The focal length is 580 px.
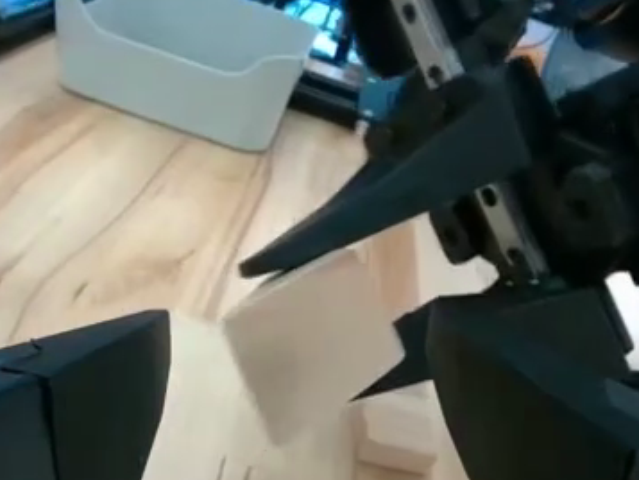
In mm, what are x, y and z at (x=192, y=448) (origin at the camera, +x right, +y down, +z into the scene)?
(-50, 81, 221)

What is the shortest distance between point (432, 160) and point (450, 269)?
0.266m

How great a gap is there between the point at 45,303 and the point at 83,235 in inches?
2.28

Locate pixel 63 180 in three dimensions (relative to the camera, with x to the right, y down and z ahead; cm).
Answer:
(-15.6, -3.7, 33.7)

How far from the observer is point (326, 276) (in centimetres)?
12.8

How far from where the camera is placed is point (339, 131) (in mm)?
551

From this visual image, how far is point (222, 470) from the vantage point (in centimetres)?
21.9

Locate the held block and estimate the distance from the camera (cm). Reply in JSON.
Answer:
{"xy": [312, 344], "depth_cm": 12.2}

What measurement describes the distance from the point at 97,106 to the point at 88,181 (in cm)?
11.2

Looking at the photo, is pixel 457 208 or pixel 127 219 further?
pixel 127 219

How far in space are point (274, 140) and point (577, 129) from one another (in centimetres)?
33.5

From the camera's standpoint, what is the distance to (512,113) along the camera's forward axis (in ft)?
0.506

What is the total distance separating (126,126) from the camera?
418 millimetres

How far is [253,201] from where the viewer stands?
39.2 cm

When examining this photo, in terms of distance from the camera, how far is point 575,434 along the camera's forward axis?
0.069 m

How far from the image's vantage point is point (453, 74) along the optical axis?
17.8 centimetres

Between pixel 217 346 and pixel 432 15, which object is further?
pixel 217 346

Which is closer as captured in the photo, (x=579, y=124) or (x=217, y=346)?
(x=579, y=124)
